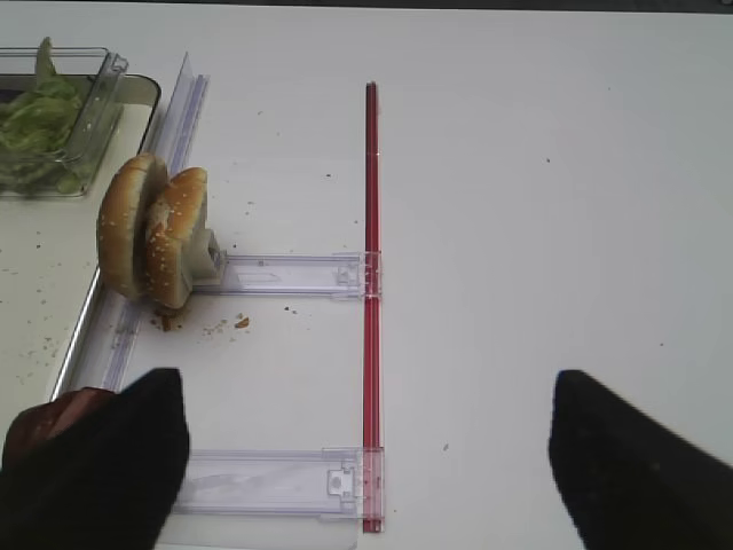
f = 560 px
Q: What's the distance to the spot at (144, 391) from the camera position? [mm] Answer in a sentence.
A: The spot at (144, 391) is at a depth of 104 millimeters.
Q: The spot at (347, 289): more than 600 millimeters from the lens or not? Write 1 for yes and 0 for no.
A: 0
Q: Where along the depth axis is the spot at (276, 142), counting from the camera? [mm] Answer in a sentence.
A: The depth of the spot at (276, 142) is 493 millimeters.
Q: Along the viewing direction, how far away is the spot at (380, 362)? [mm] Answer in a sentence.
A: The spot at (380, 362) has a depth from the camera of 368 millimeters.
